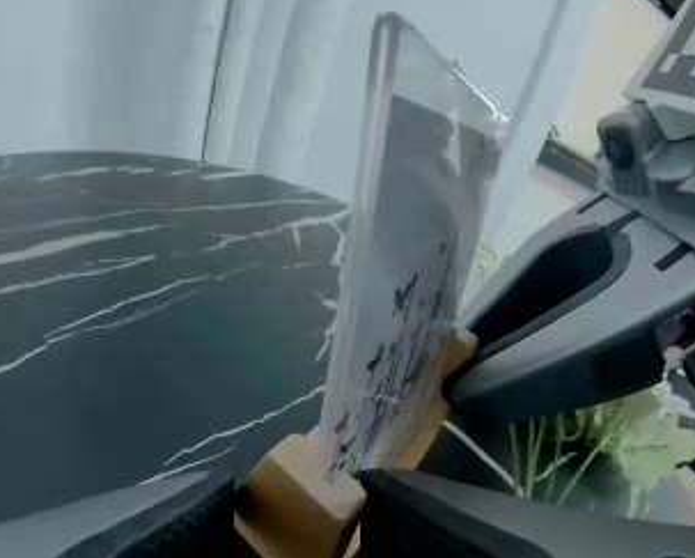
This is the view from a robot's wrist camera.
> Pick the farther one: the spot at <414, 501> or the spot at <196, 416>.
The spot at <196, 416>.
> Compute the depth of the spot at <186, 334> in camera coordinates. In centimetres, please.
16.5 cm.
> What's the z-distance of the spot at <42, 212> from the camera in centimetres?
20.7 cm.
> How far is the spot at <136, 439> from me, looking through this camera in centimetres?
10.9 cm.
